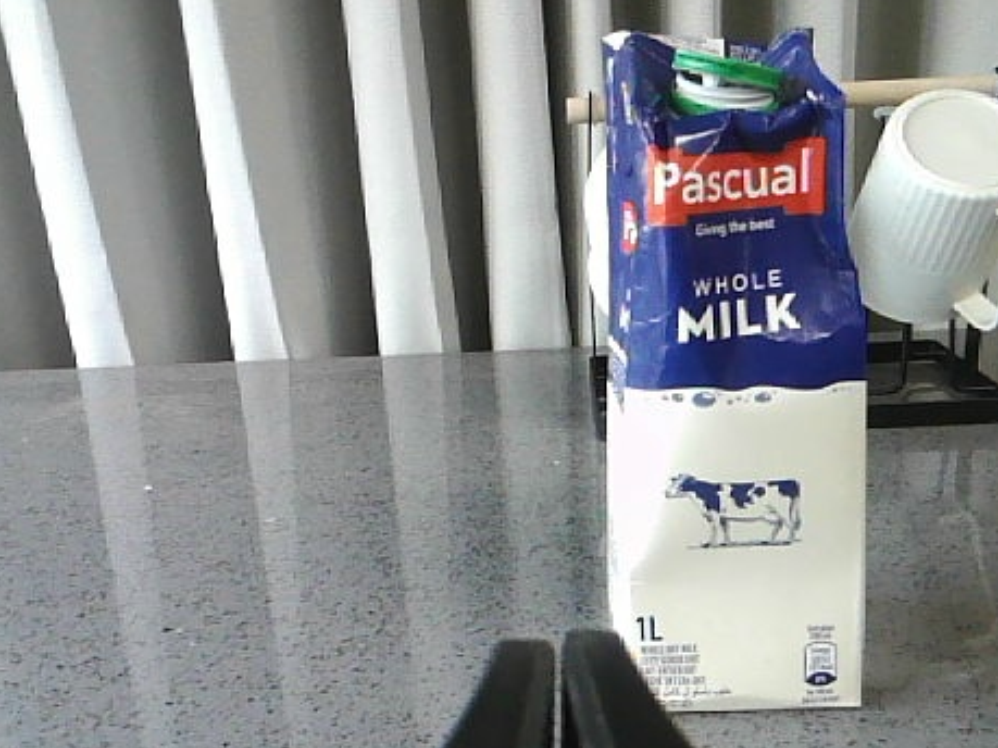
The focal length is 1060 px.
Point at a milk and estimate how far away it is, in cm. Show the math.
Location: (735, 379)
Edges: (722, 53), (746, 709)
Size in the image = sqrt((746 - 722)**2 + (709 - 53)**2) = 656 px
True size ~ 19.1 cm
Distance = focal length * true size / size in the image = 1060 * 19.1 / 656 = 30.9 cm
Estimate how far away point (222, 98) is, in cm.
71.5
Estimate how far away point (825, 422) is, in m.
0.296
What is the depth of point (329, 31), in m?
0.748
